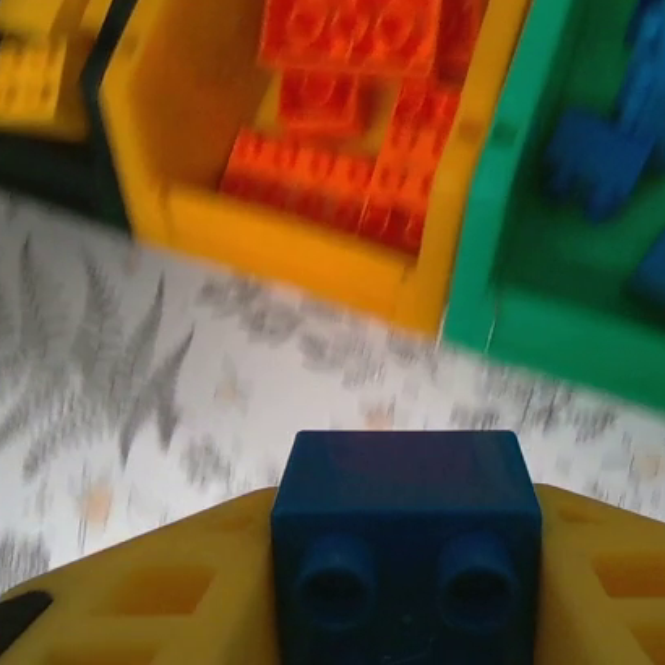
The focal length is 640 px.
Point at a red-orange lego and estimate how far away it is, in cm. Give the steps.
Position in the image: (331, 25)
Edge pixels: (265, 20), (438, 30)
Span in pixels = √((438 - 265)² + (30 - 20)²) = 173 px
Real span ≈ 6.4 cm
Distance = focal length · real span / span in pixels = 640 · 6.4 / 173 = 23.7 cm
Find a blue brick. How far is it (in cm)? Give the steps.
Position in the image: (407, 534)
Edge pixels: (273, 548), (539, 548)
Span in pixels = 539 - 273 = 266 px
Real span ≈ 3.1 cm
Distance = focal length · real span / span in pixels = 640 · 3.1 / 266 = 7.5 cm
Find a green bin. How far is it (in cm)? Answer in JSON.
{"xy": [540, 299], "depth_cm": 19.3}
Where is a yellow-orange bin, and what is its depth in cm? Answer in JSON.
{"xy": [184, 85], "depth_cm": 22.1}
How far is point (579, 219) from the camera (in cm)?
23.8
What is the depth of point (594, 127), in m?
0.210
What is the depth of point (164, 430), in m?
0.256
